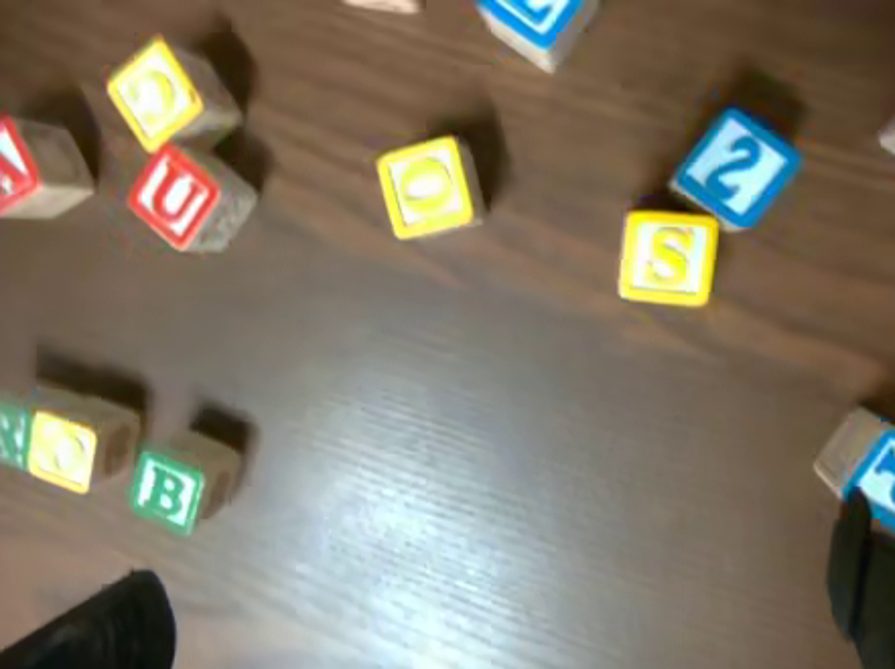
(1) From what the wrist cam shows, up or down to be dead-on the yellow cube near 668,240? Answer in JSON.
Solution: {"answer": "up"}
(2) How far must I translate sideways so my jaws align with the green-faced cube near 1,414 in cm? Answer in JSON. Positive means right.
Solution: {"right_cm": -20.9}
(3) Report the distance the yellow cube near 668,240 lies ahead of the fingertips along the gripper's heading. Answer in cm. Answer in JSON.
Solution: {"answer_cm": 14.9}
